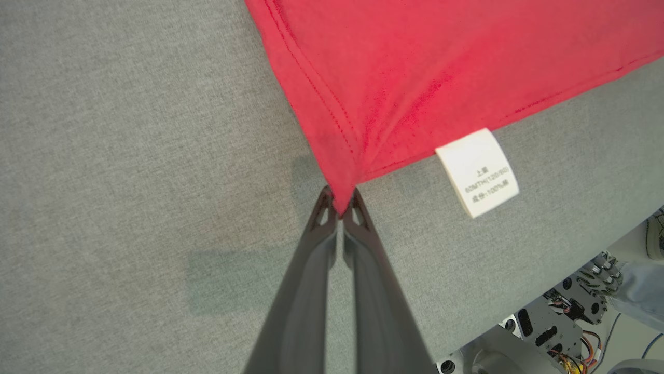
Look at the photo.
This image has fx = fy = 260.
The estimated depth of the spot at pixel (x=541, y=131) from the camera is 22 centimeters.
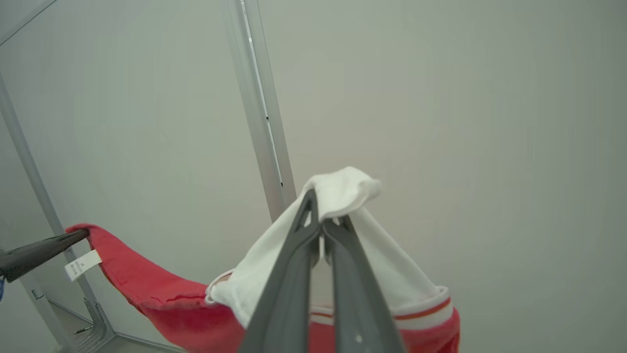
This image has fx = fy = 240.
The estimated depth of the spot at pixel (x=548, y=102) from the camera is 35 centimeters.
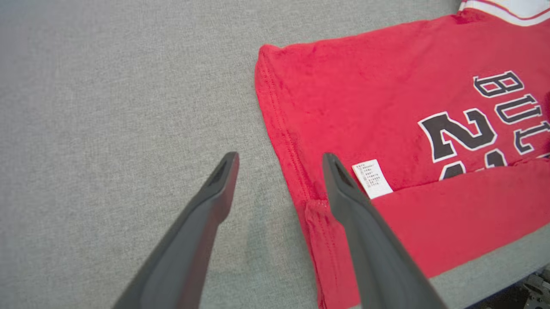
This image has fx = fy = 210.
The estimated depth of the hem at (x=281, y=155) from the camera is 19 centimeters.
